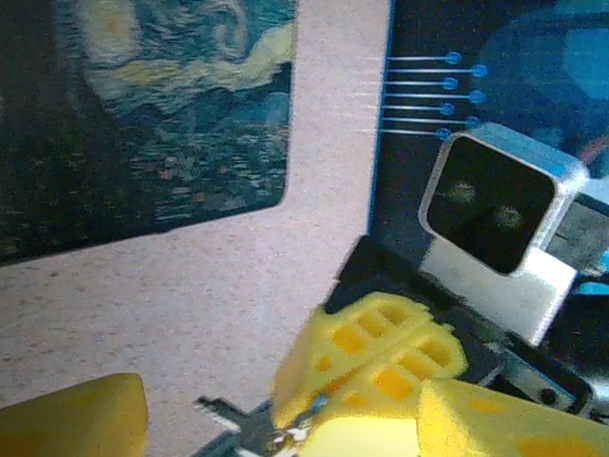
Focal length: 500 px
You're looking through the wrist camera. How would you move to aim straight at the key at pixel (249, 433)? Slide 0.01 metres to the left and 0.05 metres down.
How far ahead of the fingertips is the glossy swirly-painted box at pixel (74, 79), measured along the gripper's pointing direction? Approx. 0.12 metres.
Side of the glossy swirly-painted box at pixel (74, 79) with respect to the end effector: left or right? That's left.
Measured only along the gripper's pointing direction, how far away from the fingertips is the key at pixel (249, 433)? 0.03 metres more.
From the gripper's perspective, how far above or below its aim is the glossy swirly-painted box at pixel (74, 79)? Just 0.04 metres up.
